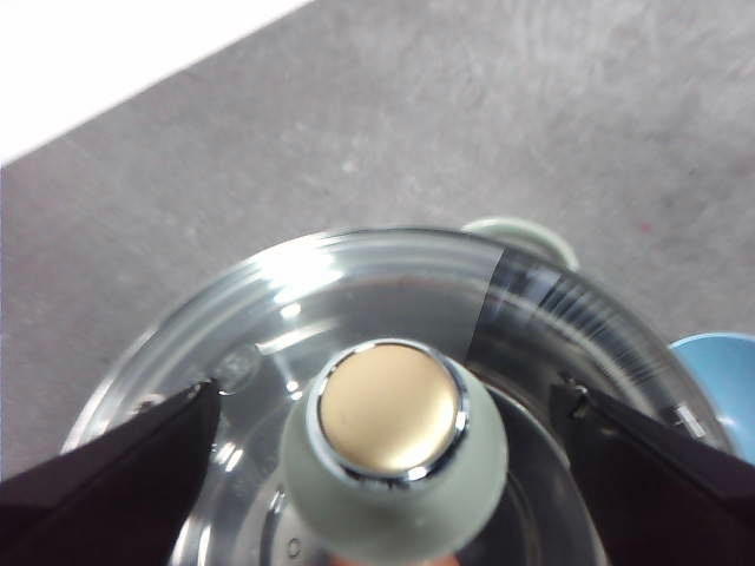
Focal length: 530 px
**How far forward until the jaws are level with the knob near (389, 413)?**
Roughly 0.012 m ahead of the tips.

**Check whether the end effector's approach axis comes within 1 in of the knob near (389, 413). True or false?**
True.

